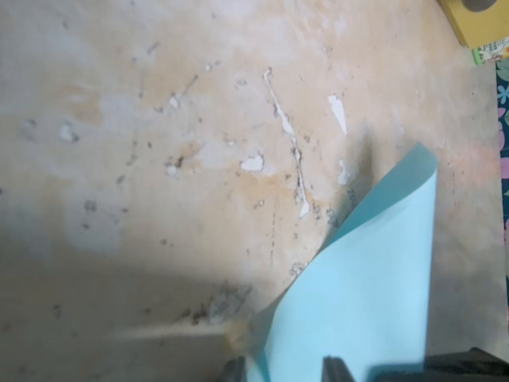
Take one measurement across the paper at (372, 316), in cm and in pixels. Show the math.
Real span: about 6.5 cm
Endpoints: (309, 264), (423, 358)
Span in the image = sqrt((423 - 309)^2 + (358 - 264)^2) = 148 px
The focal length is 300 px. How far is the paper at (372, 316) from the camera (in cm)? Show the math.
Distance = focal length * real span / span in the image = 300 * 6.5 / 148 = 13.2 cm
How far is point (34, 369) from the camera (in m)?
0.065
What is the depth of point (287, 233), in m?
0.121
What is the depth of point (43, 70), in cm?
6.9
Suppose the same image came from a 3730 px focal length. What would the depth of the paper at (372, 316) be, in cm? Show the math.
Distance = focal length * real span / span in the image = 3730 * 6.5 / 148 = 163.8 cm
